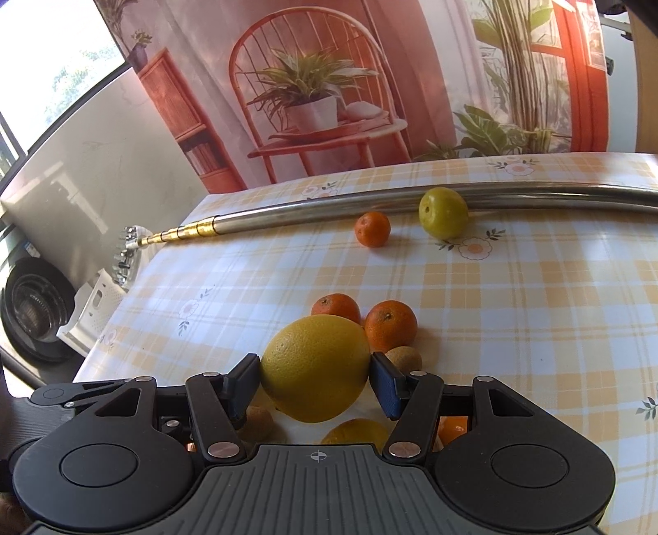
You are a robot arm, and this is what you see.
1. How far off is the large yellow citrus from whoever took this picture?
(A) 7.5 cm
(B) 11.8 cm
B
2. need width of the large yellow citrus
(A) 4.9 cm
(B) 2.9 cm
A
